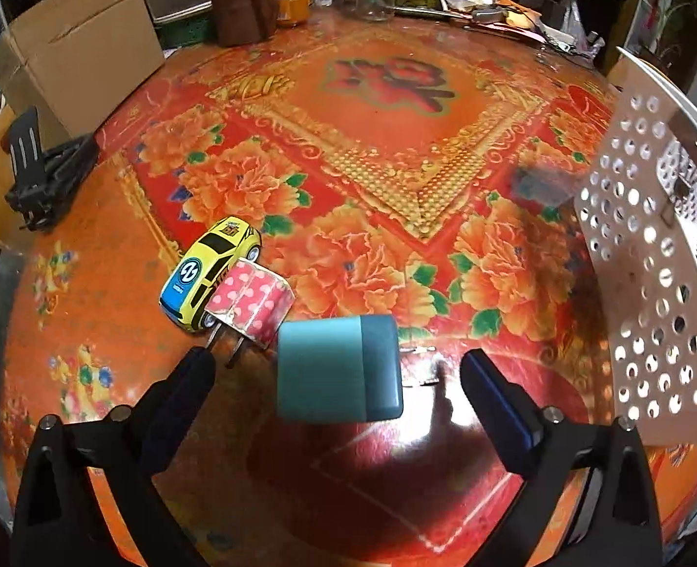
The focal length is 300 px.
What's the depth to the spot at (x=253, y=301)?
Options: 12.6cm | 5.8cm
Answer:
12.6cm
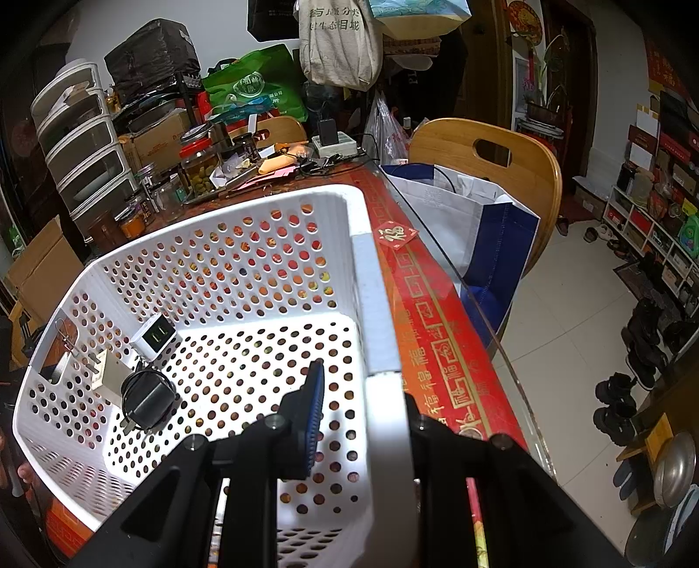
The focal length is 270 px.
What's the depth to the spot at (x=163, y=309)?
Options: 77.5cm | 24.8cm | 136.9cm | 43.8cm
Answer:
24.8cm
